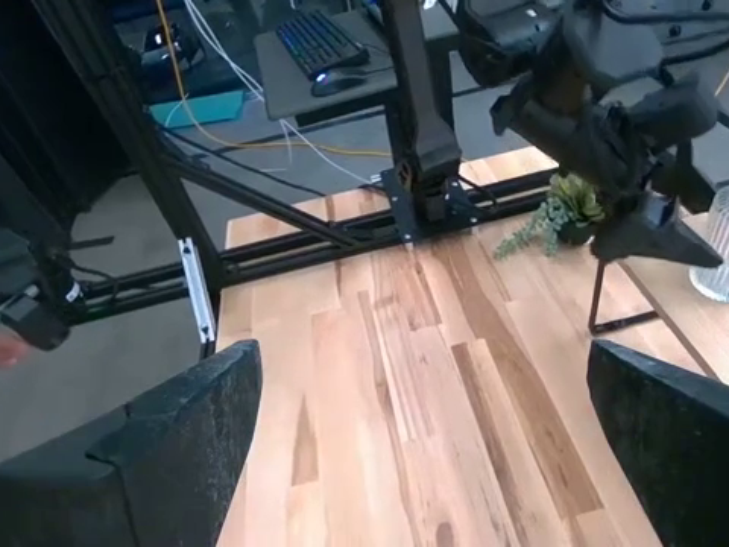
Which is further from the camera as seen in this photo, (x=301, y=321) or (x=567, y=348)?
(x=301, y=321)

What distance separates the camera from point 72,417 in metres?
1.772

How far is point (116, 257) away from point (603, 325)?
7.870 feet

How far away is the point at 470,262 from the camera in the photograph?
724 mm

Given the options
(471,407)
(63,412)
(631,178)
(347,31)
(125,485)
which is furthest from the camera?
(63,412)

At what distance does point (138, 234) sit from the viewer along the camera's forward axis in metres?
2.549

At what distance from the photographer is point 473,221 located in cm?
76.5

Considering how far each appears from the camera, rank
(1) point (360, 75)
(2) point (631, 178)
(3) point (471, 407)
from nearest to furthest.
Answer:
(2) point (631, 178)
(3) point (471, 407)
(1) point (360, 75)

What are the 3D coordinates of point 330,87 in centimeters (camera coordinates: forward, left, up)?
(110.0, 7.5, 41.7)

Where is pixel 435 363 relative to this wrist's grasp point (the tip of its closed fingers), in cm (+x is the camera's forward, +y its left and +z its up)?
(49.7, -7.3, -9.4)

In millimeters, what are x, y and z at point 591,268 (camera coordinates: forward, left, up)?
(666, -317, 7)

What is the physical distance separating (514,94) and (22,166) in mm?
2725

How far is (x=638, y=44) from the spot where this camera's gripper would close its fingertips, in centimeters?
31.3

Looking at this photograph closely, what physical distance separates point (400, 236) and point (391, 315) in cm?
15.1

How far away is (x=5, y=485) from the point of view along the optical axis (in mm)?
44

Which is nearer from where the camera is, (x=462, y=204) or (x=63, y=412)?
(x=462, y=204)

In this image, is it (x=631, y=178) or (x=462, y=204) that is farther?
(x=462, y=204)

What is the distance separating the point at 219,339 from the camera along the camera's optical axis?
0.711m

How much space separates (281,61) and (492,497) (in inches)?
47.39

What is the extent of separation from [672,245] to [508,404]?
0.835 feet

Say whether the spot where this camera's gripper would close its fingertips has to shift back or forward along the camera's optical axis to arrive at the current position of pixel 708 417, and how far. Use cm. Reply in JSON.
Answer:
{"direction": "back", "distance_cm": 4.0}

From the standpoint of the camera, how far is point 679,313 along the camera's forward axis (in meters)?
0.412

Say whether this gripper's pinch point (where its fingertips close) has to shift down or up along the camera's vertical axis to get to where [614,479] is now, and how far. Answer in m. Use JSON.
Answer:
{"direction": "down", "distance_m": 0.183}

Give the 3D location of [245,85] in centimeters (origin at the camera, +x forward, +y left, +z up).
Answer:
(355.4, 85.3, 135.1)

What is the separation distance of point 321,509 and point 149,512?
48.8 centimetres

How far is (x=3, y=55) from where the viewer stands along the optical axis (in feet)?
7.560

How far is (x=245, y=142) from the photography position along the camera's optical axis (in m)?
3.048
